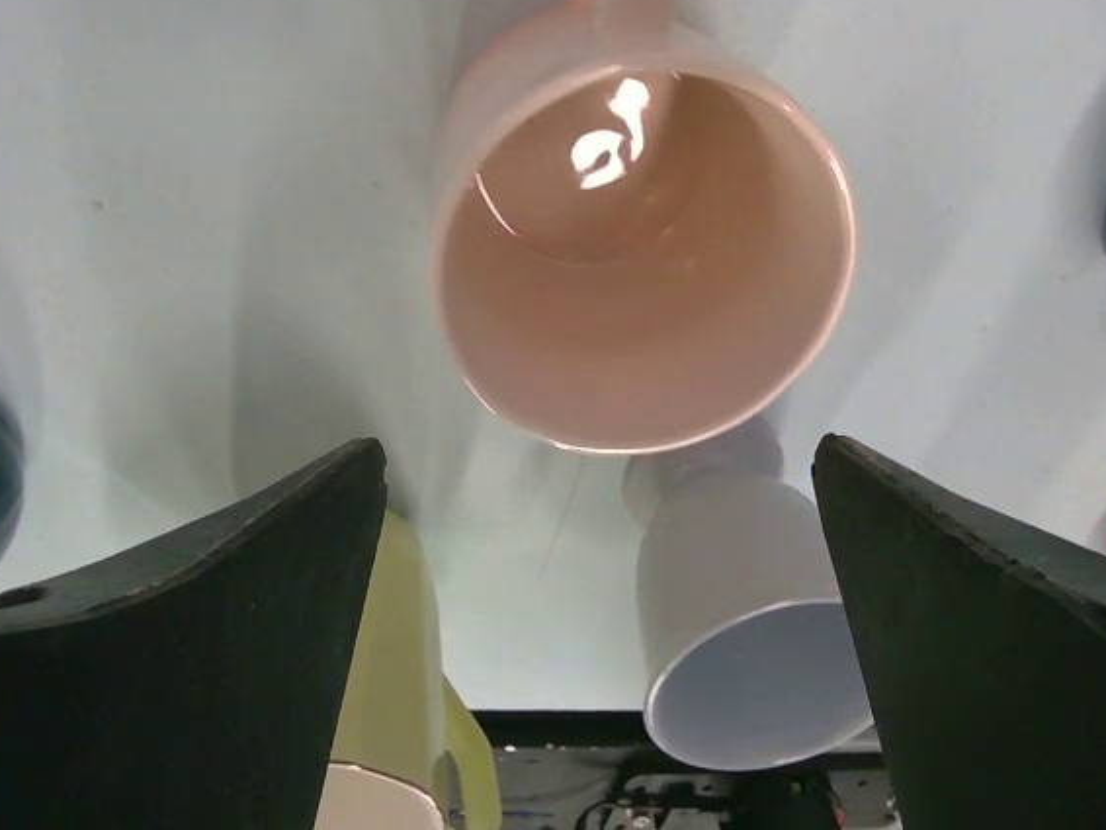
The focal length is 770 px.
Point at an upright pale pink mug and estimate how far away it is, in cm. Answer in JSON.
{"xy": [643, 254], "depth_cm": 23.5}
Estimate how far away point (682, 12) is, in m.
0.209
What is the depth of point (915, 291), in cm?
27.3
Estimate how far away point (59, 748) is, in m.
0.063
